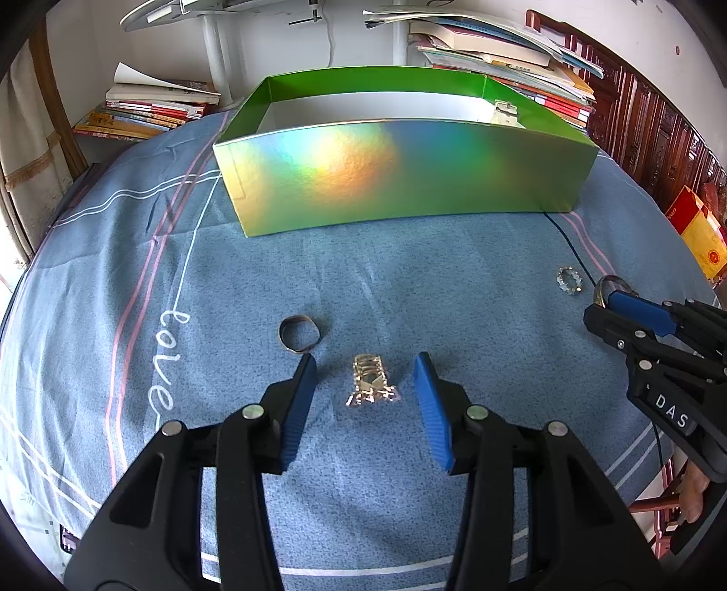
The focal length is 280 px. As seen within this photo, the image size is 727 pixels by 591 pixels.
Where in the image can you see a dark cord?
[567,236]

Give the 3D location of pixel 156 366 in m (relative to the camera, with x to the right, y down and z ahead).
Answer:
(-0.120, 0.046, 0.126)

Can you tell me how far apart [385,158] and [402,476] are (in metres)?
0.16

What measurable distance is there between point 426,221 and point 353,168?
67mm

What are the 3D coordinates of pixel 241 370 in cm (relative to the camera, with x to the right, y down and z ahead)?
(-6.2, 4.2, 12.9)

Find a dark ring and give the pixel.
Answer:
(298, 333)

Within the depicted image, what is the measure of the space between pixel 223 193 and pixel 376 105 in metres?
0.21

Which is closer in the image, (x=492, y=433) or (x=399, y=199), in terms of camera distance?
(x=492, y=433)

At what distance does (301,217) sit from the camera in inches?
6.88

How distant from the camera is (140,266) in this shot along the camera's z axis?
6.77 inches

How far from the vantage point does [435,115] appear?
30.0 centimetres

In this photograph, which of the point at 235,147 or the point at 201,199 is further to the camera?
the point at 201,199

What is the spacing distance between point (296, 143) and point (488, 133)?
11.2cm

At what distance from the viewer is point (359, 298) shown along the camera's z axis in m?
0.15

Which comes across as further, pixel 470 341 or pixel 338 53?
pixel 338 53

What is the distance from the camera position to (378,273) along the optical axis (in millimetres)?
163

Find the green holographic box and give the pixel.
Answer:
(400, 182)

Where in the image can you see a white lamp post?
(213, 50)

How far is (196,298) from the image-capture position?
15.4 centimetres

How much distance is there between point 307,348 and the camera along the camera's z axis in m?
0.14

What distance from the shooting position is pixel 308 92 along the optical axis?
26.3 centimetres
